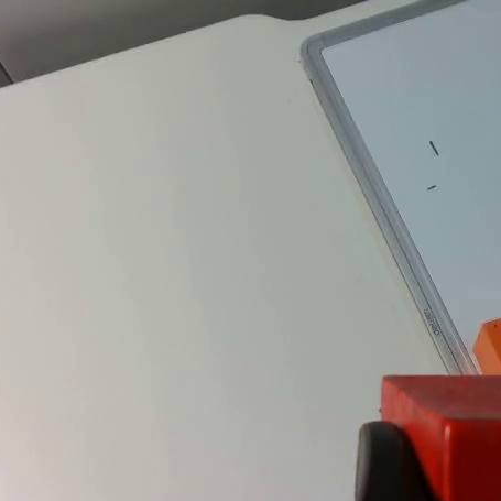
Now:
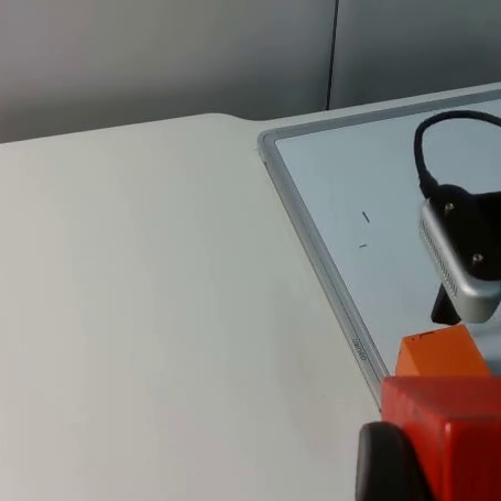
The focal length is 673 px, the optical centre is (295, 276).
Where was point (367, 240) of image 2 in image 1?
[435, 178]
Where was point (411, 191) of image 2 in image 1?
[486, 106]
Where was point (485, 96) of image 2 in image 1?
out of view
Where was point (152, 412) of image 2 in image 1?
[212, 407]
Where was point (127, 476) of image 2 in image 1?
[194, 481]
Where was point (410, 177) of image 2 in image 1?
[484, 87]
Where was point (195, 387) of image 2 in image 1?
[255, 375]
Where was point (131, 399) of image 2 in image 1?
[189, 392]
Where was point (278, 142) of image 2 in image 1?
[324, 52]
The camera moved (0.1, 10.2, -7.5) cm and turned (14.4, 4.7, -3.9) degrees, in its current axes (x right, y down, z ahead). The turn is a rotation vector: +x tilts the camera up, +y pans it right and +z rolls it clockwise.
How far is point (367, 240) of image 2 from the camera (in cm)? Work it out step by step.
In image 1: (435, 178)
Lens distortion: small
Corrected for the turn = (435, 178) rotated by (-14.4, -4.7, 3.9) degrees = (378, 356)
Shift in y = 356 - 240 = 116 px
Pixels from centre = 356 - 276 = 80 px
Depth = (focal length * move down - pixels from centre * move ahead) / shift = (673 * 10.2 - 80 * (-7.5)) / 116 = (6864.6 - (-600)) / 116 = 7464.6 / 116 = 64.4 cm
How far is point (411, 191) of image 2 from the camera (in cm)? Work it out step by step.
In image 1: (486, 106)
Lens distortion: small
Corrected for the turn = (486, 106) rotated by (-14.4, -4.7, 3.9) degrees = (428, 291)
Shift in y = 291 - 191 = 100 px
Pixels from centre = 291 - 276 = 15 px
Depth = (focal length * move down - pixels from centre * move ahead) / shift = (673 * 10.2 - 15 * (-7.5)) / 100 = (6864.6 - (-112.5)) / 100 = 6977.1 / 100 = 69.8 cm
